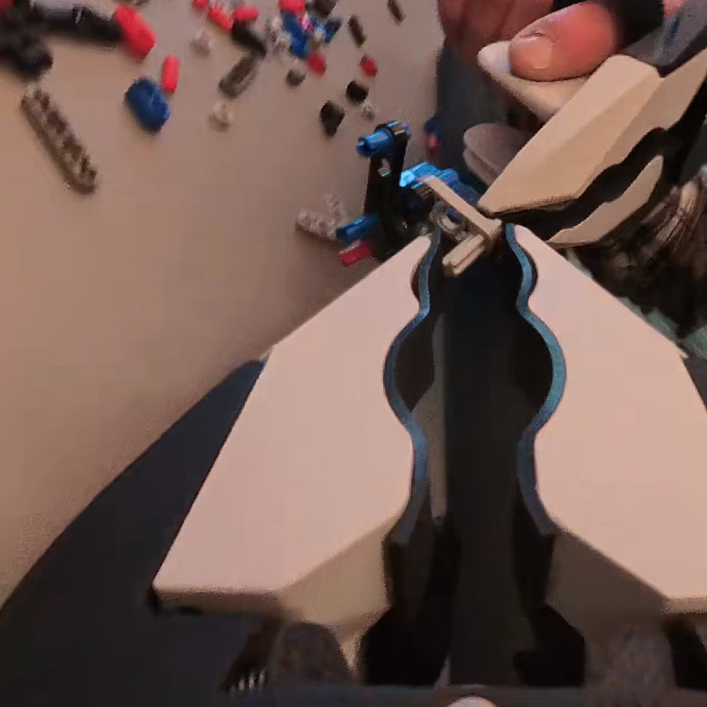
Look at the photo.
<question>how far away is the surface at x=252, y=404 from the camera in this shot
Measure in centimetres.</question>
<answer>about 9.2 centimetres</answer>
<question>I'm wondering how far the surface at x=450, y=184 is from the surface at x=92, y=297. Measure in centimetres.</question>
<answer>about 9.6 centimetres</answer>
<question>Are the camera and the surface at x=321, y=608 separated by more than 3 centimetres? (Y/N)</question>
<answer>Y</answer>
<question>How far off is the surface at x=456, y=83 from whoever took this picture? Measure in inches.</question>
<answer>about 14.7 inches</answer>
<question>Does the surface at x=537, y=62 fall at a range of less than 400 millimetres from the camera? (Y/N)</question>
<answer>Y</answer>
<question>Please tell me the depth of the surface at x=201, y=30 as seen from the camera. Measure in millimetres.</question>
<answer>about 246 millimetres</answer>
